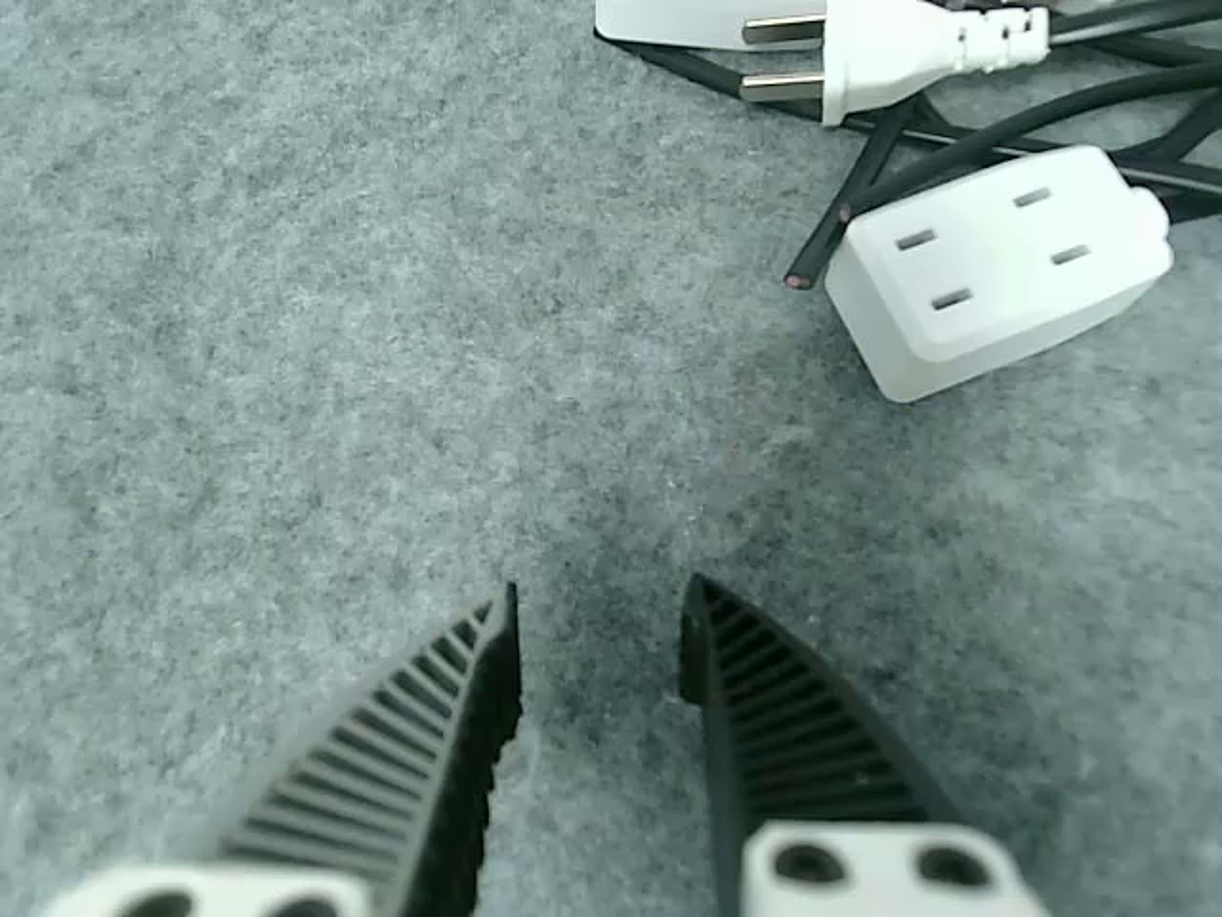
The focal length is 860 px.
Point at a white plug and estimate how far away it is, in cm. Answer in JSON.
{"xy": [965, 277], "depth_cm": 14.1}
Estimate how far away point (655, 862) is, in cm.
14.2
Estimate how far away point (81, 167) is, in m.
0.198
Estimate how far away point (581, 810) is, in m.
0.146
